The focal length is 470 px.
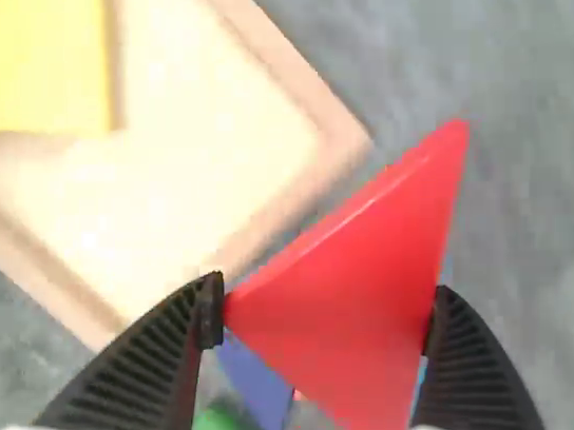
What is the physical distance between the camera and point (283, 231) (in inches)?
6.88

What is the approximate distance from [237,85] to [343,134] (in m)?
0.040

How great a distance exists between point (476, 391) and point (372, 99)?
0.110 m

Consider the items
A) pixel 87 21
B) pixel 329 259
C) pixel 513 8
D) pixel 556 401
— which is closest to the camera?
pixel 329 259

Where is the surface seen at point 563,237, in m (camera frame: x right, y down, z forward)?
(0.107, 0.009, 0.187)

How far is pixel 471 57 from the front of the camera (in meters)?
0.170

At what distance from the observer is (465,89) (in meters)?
0.172

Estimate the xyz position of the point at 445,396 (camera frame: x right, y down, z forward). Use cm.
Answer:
(2.9, 3.3, 8.7)

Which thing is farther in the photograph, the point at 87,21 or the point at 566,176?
the point at 566,176

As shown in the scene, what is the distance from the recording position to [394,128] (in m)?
0.172

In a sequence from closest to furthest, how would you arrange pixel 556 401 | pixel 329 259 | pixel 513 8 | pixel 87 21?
pixel 329 259, pixel 87 21, pixel 513 8, pixel 556 401

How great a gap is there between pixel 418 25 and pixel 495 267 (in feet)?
0.312

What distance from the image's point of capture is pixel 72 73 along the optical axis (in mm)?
148

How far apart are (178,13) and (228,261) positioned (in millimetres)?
86

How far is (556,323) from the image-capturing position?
195mm

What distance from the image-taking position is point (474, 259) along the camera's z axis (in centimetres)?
18.5

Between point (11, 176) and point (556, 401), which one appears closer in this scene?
point (11, 176)

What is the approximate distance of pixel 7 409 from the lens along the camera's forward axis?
0.177 meters

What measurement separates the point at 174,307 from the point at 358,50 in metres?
0.109

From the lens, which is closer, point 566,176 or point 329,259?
point 329,259

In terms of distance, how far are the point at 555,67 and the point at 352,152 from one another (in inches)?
3.18

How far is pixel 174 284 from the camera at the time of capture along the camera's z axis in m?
0.171

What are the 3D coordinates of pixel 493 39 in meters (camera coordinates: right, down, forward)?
(0.073, -0.062, 0.170)
